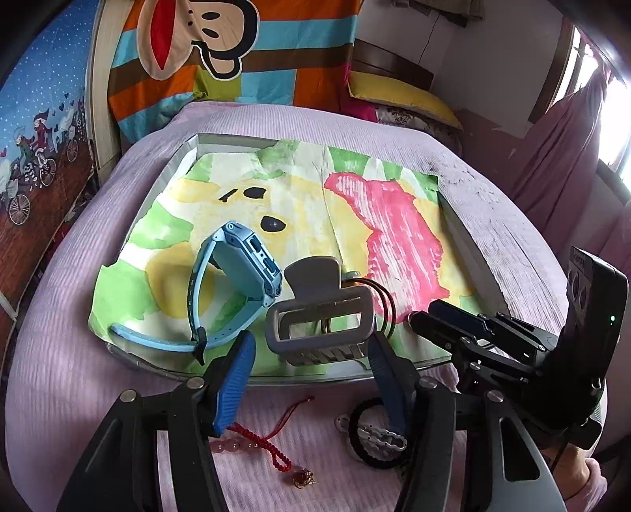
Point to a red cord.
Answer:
(264, 443)

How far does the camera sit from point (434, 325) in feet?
0.52

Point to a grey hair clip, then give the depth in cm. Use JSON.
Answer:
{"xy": [320, 323], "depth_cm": 14.4}

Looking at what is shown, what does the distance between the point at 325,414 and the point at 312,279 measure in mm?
87

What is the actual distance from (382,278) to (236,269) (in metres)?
0.13

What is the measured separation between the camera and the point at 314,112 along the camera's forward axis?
0.41 metres

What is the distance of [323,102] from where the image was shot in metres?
1.03

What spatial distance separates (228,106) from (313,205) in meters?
0.91

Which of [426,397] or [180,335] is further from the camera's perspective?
[180,335]

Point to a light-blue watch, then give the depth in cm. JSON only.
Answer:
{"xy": [241, 275], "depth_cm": 14.5}

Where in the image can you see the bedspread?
(58, 335)

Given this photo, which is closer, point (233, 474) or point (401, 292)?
point (233, 474)

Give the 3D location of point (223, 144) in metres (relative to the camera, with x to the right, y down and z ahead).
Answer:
(-0.102, -0.149, 0.237)

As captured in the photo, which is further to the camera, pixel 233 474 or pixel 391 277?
pixel 391 277

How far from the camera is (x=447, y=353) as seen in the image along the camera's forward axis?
0.604ft

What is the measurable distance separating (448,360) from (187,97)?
1239 millimetres

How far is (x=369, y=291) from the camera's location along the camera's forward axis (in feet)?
0.41

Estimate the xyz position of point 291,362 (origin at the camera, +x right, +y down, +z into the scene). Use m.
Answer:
(-0.011, 0.049, 0.130)

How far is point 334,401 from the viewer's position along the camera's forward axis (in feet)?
0.47

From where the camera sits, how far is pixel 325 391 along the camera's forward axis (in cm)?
14.7

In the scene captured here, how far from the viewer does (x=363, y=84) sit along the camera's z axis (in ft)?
2.95
